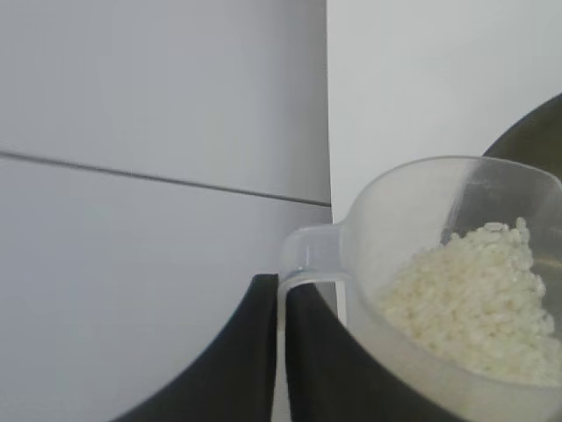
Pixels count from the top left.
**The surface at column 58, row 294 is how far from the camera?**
0.380 m.

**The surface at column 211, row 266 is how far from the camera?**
0.464 m.

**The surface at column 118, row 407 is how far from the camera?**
0.389 m.

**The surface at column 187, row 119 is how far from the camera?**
0.485 m.

